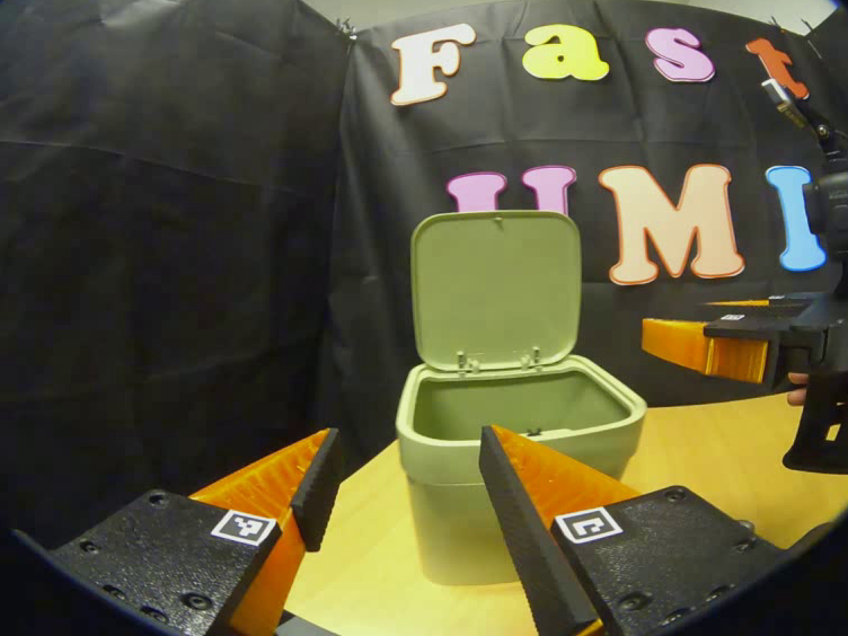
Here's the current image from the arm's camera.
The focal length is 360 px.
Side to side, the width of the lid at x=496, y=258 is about 19.1 centimetres.
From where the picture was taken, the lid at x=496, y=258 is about 37.5 centimetres away.
